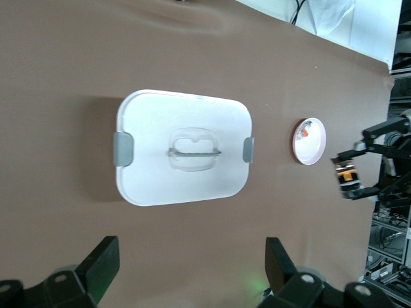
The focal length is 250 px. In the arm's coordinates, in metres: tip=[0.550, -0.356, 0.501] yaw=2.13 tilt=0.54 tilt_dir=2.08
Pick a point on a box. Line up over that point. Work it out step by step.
Box: pixel (183, 147)
Where the gripper would land: (95, 164)
Gap right in the picture ~ 0.160 m
Gap up in the picture ~ 0.039 m
Picture right, in the arm's axes = (cos(yaw), sin(yaw)) = (cos(2.13), sin(2.13)) = (-0.531, 0.848)
Picture up, in the arm's axes = (-sin(yaw), cos(yaw)) = (-0.848, -0.531)
Move = gap right * picture right + gap up * picture up = 0.160 * (-0.531, 0.848) + 0.039 * (-0.848, -0.531) = (-0.118, 0.115) m
Target = tip + move = (0.550, -0.356) + (-0.118, 0.115) = (0.432, -0.241) m
Length of the move = sqrt((-0.118)**2 + 0.115**2) = 0.165 m
Already lined up (within 0.02 m)? 0.165 >= 0.02, so no
